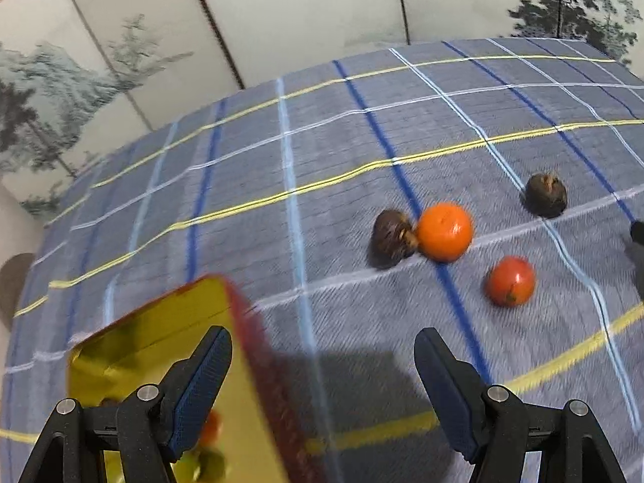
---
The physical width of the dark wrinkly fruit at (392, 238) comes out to 32 millimeters.
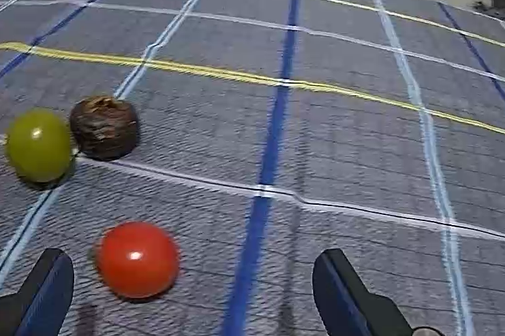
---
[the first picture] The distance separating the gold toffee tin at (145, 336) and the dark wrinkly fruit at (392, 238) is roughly 207 millimeters.
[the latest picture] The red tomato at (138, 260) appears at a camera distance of 149 millimeters.
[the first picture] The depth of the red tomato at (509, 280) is 163 millimeters.
